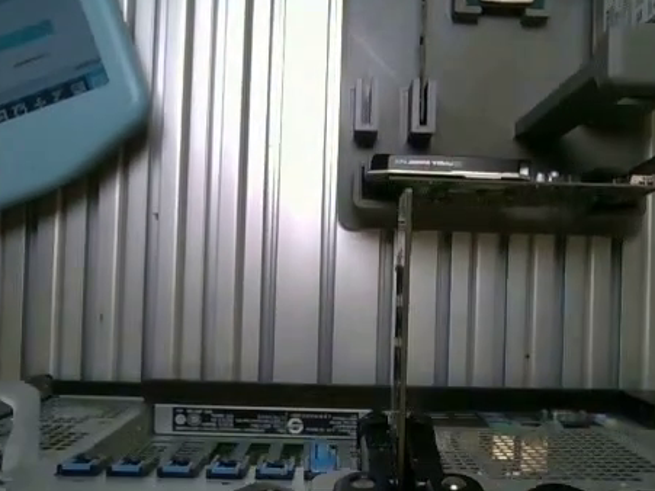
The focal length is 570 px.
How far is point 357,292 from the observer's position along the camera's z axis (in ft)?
1.257

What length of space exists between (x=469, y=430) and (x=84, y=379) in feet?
0.816

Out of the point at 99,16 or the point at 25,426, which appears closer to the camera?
the point at 25,426

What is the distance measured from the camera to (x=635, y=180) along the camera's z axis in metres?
0.304

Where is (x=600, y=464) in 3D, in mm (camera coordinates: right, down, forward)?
(127, 102, 255)

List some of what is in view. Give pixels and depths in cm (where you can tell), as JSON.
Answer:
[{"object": "ram", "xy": [404, 297]}, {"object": "card", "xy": [510, 170], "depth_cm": 30.7}]

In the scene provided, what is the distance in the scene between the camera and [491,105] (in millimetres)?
382

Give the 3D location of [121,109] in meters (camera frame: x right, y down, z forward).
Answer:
(-0.125, -0.082, 0.354)

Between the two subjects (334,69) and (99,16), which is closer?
(99,16)

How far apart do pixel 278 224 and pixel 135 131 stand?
0.106 metres

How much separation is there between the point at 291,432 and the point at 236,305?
90mm

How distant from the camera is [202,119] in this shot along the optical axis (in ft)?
1.285

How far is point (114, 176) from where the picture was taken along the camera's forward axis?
15.28 inches

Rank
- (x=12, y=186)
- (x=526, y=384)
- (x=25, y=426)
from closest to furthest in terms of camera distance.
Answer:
(x=25, y=426) → (x=12, y=186) → (x=526, y=384)

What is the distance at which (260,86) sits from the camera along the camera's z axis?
0.394m

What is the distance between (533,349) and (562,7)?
9.15 inches

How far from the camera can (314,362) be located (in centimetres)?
37.9

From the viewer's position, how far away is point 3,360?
378 mm
